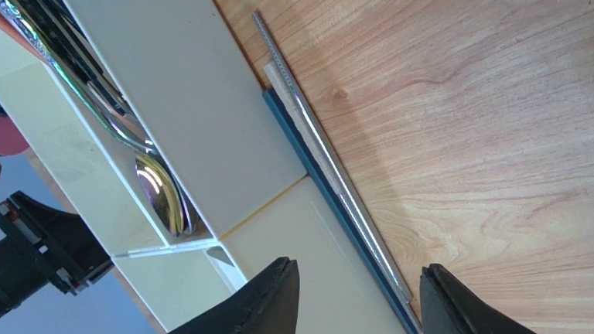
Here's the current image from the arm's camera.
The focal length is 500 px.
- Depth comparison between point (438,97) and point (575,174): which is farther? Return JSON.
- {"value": "point (438,97)"}
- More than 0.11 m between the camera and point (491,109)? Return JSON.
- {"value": true}
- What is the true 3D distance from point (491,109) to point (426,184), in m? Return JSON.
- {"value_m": 0.06}
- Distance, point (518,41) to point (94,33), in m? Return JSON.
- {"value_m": 0.18}
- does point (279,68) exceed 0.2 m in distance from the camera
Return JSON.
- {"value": true}
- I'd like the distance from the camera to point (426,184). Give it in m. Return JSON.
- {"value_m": 0.24}
